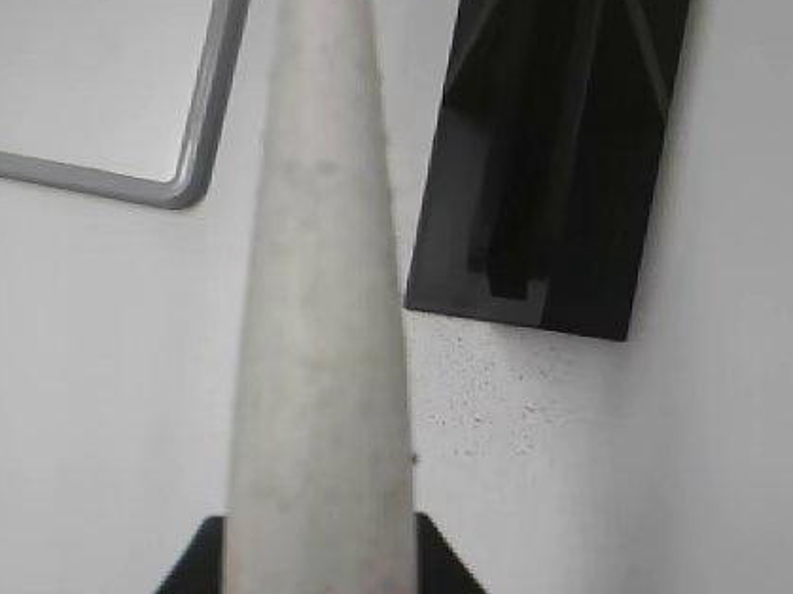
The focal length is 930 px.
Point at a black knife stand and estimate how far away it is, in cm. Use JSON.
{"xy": [551, 146], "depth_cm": 21.1}
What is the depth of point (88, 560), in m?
0.360
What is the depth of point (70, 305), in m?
0.365
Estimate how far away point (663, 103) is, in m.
0.307
